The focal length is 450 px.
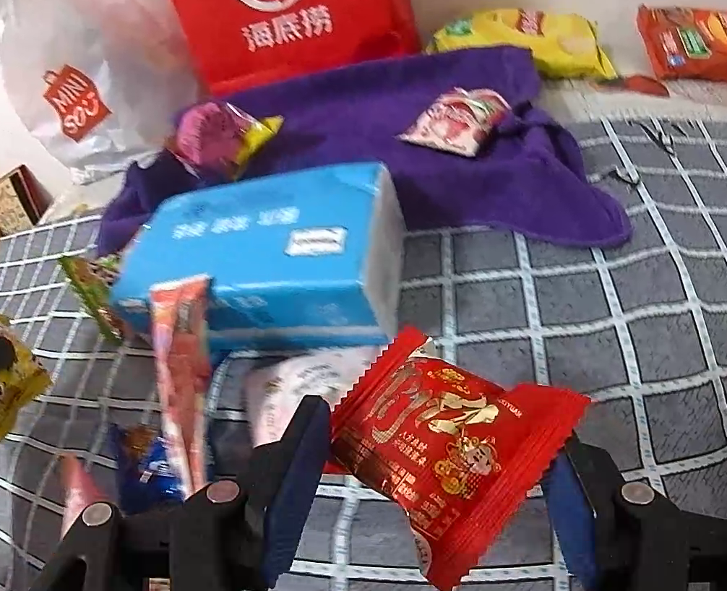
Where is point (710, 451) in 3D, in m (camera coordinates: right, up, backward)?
(0.141, -0.067, -0.134)

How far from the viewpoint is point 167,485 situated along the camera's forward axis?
18.8 cm

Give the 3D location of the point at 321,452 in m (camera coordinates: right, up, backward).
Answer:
(-0.011, -0.040, -0.109)

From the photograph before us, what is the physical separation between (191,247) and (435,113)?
204 millimetres

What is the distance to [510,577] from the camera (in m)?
0.135

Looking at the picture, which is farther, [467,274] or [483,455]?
[467,274]

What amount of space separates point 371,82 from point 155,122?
25.6 cm

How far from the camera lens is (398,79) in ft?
1.268

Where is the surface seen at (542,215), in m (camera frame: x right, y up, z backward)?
(0.099, 0.045, -0.231)

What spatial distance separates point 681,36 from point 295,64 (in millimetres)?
411

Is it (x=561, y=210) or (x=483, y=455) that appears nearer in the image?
(x=483, y=455)

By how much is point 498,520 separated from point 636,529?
31 mm

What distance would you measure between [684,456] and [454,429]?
12.1 centimetres

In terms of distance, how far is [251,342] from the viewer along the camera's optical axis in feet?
0.778

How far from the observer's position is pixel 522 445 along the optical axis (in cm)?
9.0

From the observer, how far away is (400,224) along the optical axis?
260 millimetres

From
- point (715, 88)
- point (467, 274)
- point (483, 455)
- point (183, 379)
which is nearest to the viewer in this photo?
point (483, 455)

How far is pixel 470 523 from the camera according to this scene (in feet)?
0.282

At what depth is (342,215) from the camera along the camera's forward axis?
20.6 cm

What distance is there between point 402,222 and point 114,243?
9.23 inches

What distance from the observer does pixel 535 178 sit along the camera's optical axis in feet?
0.743

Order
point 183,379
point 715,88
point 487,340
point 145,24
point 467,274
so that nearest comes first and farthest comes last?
point 183,379
point 487,340
point 467,274
point 715,88
point 145,24
